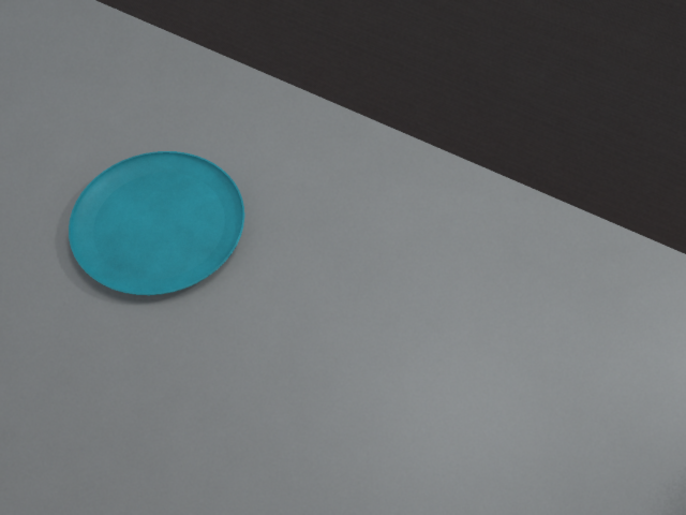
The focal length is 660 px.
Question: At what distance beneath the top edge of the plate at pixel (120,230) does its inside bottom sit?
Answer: 0.8 cm

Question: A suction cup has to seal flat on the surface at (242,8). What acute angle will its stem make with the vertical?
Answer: 90 degrees

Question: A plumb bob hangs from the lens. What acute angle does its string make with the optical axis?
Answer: 31 degrees

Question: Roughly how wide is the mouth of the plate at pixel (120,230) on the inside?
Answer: 13.7 cm

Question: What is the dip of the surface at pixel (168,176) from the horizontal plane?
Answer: 1 degree

